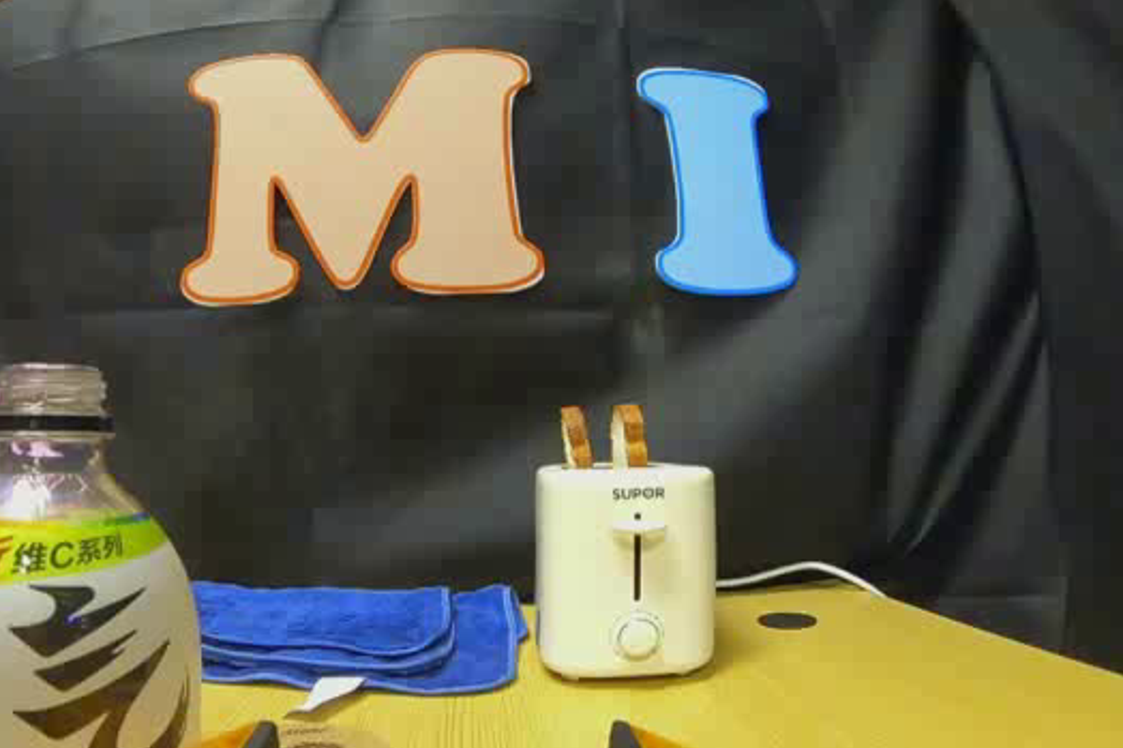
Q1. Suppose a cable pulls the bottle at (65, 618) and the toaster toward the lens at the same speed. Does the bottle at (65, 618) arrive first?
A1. Yes.

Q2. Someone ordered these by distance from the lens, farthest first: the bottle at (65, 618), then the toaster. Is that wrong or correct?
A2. Wrong.

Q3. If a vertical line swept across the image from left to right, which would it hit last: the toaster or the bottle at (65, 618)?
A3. The toaster.

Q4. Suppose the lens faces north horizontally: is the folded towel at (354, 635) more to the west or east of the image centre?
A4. West.

